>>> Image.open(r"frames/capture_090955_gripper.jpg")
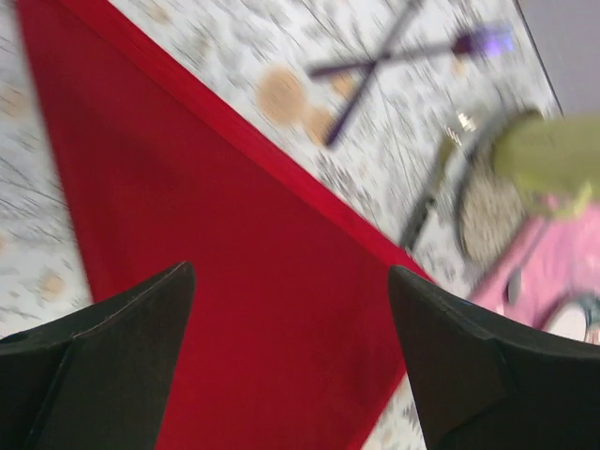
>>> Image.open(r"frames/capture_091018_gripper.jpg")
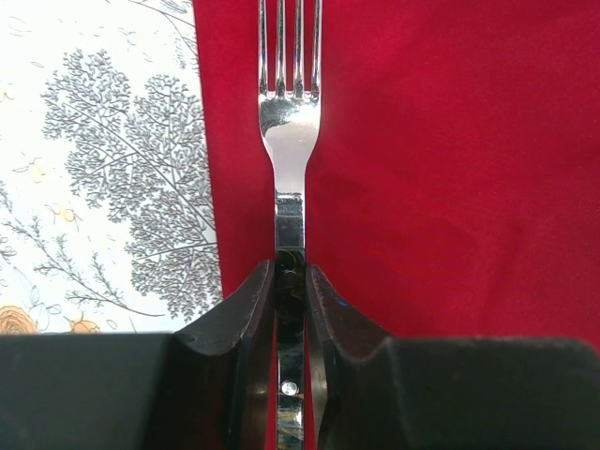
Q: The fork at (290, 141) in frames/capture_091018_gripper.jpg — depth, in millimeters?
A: about 142 millimetres
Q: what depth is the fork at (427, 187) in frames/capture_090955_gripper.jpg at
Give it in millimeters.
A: about 360 millimetres
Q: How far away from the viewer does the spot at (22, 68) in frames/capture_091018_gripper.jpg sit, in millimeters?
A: about 188 millimetres
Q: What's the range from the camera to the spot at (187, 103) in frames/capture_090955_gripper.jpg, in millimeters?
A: about 239 millimetres
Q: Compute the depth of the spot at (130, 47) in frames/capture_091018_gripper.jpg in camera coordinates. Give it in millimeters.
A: about 168 millimetres
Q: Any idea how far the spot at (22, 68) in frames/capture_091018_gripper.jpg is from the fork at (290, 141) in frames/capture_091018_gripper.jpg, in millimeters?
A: about 154 millimetres
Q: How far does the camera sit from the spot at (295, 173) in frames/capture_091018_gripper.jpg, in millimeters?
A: about 141 millimetres
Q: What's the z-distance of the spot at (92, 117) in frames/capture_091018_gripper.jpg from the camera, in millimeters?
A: about 181 millimetres
